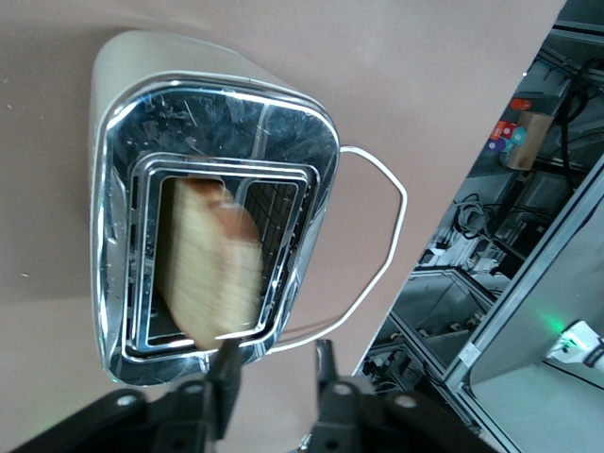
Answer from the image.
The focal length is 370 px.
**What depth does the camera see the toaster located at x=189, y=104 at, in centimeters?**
19.1

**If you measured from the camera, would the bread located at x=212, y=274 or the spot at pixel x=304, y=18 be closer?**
bread located at x=212, y=274

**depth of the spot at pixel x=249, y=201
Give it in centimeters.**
30.3

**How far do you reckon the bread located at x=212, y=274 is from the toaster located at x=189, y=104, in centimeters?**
9.5

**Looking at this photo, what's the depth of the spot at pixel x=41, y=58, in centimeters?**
29.3

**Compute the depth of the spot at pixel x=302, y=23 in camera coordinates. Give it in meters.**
0.372

